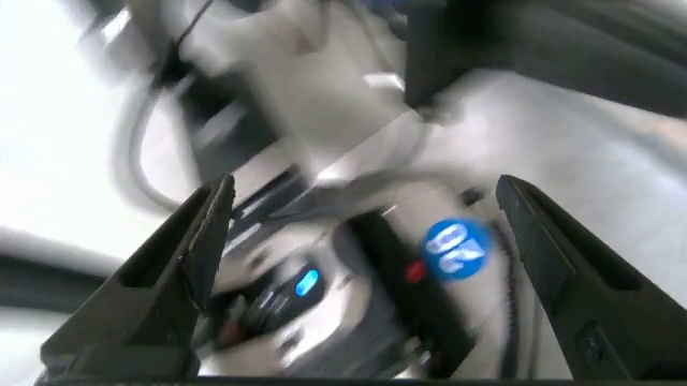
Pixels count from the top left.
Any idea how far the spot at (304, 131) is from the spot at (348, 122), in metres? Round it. approx. 0.12 metres
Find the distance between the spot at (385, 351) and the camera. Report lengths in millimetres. approx. 344 millimetres
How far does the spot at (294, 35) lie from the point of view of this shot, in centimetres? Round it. approx. 67 centimetres
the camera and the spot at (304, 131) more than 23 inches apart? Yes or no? yes
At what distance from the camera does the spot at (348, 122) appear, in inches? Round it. approx. 35 inches
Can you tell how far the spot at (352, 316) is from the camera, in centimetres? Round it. approx. 36 centimetres
